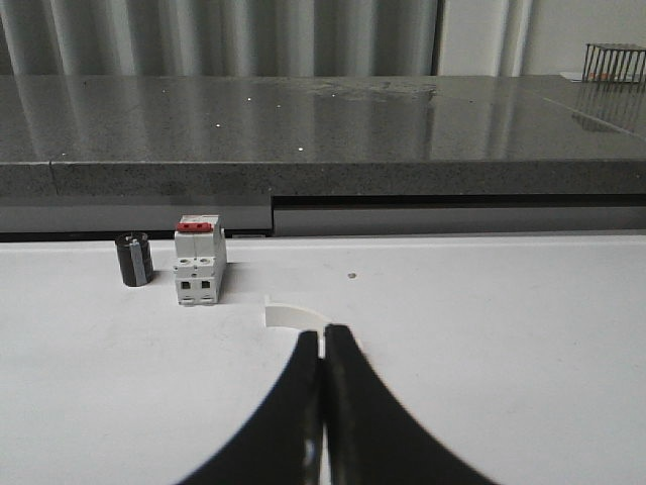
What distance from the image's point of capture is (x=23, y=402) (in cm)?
35.2

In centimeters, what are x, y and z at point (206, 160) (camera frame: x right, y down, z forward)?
(-12.2, -7.6, 53.5)

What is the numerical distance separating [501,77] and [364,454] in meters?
1.093

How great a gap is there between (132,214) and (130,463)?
0.318m

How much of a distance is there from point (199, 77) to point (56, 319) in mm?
705

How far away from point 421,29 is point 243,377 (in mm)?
874

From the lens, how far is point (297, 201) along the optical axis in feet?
1.876

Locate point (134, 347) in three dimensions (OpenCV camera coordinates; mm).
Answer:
(-150, 94, 405)

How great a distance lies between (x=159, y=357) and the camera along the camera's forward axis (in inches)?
15.55

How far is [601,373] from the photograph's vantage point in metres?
0.378

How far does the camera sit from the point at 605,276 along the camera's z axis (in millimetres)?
505

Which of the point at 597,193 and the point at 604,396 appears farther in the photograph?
the point at 597,193

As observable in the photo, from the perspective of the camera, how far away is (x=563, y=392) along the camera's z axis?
1.184 feet

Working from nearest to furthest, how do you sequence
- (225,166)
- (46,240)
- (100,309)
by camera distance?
1. (100,309)
2. (225,166)
3. (46,240)

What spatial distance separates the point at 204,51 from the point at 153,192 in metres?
0.599

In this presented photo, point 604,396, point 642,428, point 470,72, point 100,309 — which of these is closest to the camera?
point 642,428

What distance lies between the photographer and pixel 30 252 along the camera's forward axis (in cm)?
55.1

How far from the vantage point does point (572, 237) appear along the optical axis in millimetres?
581

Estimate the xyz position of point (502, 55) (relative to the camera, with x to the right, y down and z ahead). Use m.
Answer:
(0.382, -0.368, 1.050)

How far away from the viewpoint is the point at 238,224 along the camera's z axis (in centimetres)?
57.0

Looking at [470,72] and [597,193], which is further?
[470,72]

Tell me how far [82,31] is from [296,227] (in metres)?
0.746
